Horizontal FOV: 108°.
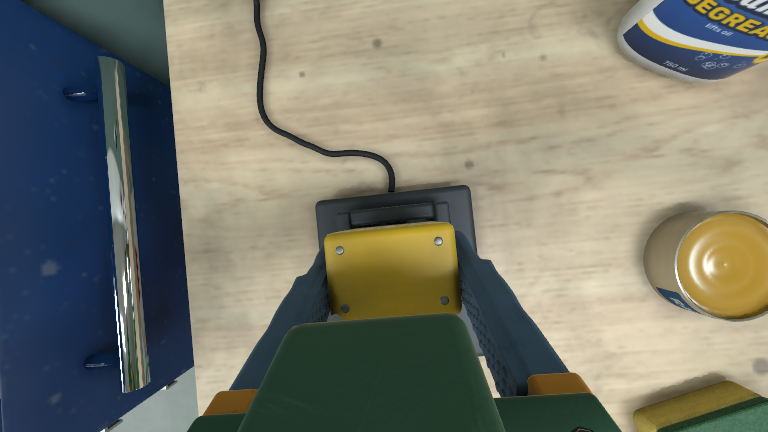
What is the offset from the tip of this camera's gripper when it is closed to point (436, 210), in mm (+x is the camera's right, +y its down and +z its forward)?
(35, -24, 46)

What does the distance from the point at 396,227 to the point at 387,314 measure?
1.52 inches

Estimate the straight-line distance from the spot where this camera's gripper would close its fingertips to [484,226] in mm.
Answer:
137

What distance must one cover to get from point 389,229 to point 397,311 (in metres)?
0.036

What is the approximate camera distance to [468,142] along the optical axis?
0.893 ft

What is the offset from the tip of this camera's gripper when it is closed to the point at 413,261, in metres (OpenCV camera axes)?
(0.008, 0.000, -0.044)

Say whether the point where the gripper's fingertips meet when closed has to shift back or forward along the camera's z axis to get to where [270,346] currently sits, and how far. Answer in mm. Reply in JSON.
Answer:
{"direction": "back", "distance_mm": 78}

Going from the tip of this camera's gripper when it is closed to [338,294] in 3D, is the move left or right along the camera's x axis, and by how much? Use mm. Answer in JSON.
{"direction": "left", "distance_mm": 26}

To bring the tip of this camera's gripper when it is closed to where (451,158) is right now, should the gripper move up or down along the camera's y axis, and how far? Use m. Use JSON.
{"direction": "up", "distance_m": 0.076}

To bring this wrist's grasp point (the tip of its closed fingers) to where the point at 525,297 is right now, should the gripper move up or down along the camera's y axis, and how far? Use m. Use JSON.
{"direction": "down", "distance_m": 0.058}

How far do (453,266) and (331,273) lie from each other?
54mm

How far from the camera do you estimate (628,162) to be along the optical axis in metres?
0.262

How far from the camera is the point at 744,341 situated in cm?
25.3

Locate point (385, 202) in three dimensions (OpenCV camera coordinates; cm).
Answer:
(0.1, -1.2, 24.6)

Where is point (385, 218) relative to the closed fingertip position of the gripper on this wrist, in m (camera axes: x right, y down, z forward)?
(-0.004, -0.018, 0.049)

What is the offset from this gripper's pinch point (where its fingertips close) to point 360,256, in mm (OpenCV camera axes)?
(-16, -2, -42)

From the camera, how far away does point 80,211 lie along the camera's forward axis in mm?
315

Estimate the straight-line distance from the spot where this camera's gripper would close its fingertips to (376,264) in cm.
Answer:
4.3

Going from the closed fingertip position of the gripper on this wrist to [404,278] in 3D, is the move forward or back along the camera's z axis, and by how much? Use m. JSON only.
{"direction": "back", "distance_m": 0.043}

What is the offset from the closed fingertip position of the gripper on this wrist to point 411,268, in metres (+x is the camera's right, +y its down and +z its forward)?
(0.007, 0.003, -0.044)
